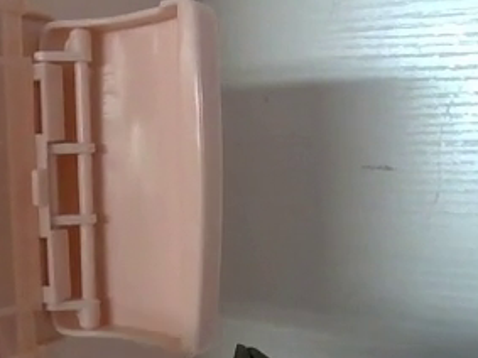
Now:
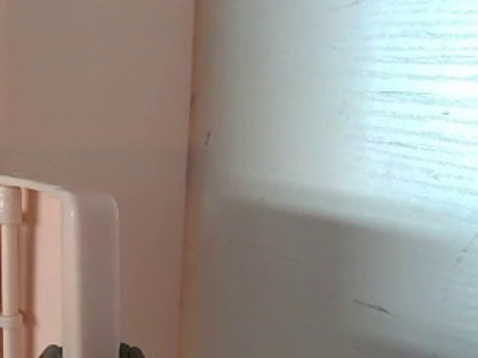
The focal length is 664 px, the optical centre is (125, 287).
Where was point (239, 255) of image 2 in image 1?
[249, 153]
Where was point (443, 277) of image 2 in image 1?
[436, 129]
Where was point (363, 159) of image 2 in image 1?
[356, 46]
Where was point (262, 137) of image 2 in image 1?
[261, 46]
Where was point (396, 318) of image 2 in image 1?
[399, 172]
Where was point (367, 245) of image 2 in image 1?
[367, 117]
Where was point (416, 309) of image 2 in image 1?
[416, 161]
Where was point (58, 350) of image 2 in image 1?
moved
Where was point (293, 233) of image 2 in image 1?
[298, 123]
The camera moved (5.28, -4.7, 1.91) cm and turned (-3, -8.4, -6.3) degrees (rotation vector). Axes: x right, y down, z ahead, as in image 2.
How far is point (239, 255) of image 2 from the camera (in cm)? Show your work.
Same point in image 1: (249, 153)
Lens distortion: small
Without the rotation = (249, 153) rotated by (3, 8.4, 6.3) degrees = (372, 131)
Disparity in x = 372 − 239 = 133 px
Pixels from centre = 372 − 125 = 247 px
Depth = (focal length × move right − pixels from centre × move ahead) / disparity = (664 × 5.28 − 247 × 1.91) / 133 = (3505.92 − 471.77) / 133 = 3034.15 / 133 = 22.8 cm
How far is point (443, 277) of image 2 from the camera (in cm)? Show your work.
Same point in image 1: (436, 129)
Lens distortion: small
Without the rotation = (436, 129) rotated by (3, 8.4, 6.3) degrees = (589, 121)
Disparity in y = 121 − 277 = -156 px
Pixels from centre = 121 − 287 = -166 px
Depth = (focal length × move down − pixels from centre × move ahead) / disparity = (664 × (-4.7) − (-166) × 1.91) / (-156) = (-3120.8 − (-317.06)) / (-156) = -2803.74 / (-156) = 18.0 cm
